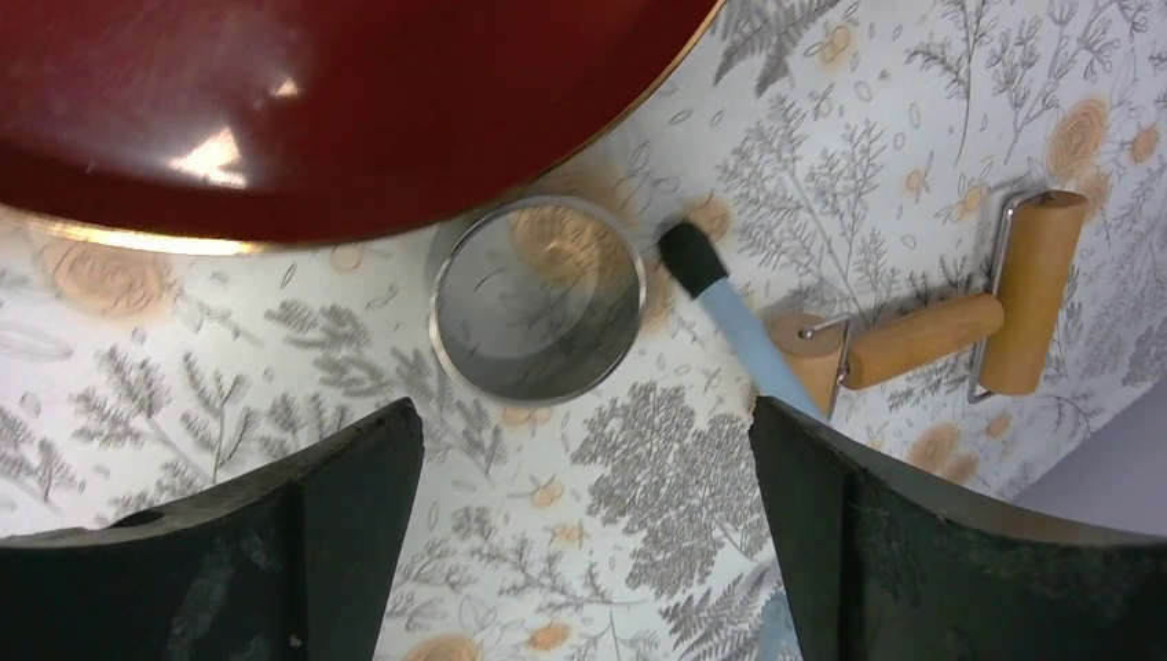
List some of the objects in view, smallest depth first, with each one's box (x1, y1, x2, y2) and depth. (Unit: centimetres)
dark red bowl: [0, 0, 721, 252]; 16.7 cm
light blue brush: [658, 222, 827, 661]; 21.8 cm
wooden dough roller: [768, 191, 1086, 412]; 30.4 cm

